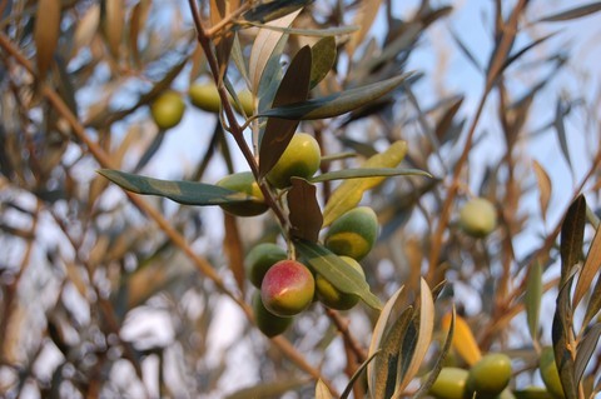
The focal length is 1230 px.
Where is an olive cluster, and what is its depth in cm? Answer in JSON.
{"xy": [279, 263], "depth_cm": 43.0}
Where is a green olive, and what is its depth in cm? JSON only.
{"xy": [353, 233], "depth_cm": 45.8}
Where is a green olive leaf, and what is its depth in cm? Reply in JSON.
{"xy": [177, 189], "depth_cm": 41.8}
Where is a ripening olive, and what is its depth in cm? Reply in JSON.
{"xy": [287, 288], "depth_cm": 41.8}
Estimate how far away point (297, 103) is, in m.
0.40
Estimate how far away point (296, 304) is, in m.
0.42
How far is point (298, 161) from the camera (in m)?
0.43
